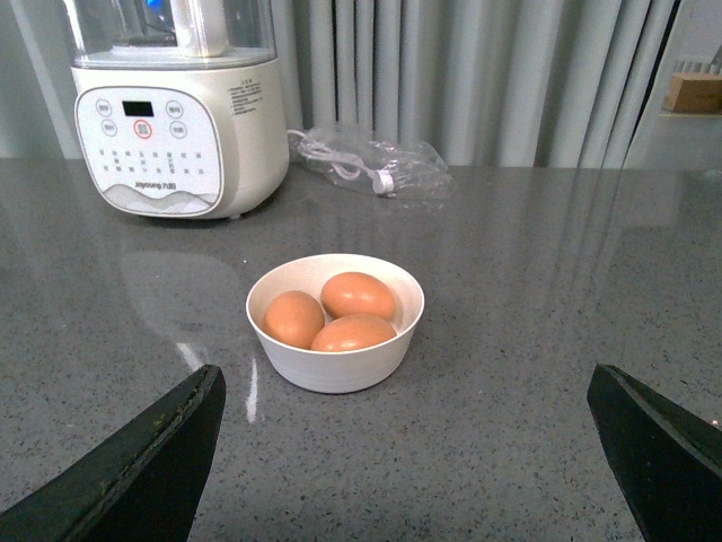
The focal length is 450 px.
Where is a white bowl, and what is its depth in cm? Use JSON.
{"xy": [317, 372], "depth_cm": 26.9}
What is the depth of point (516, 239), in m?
0.48
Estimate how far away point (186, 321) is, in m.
0.36
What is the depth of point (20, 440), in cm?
25.8
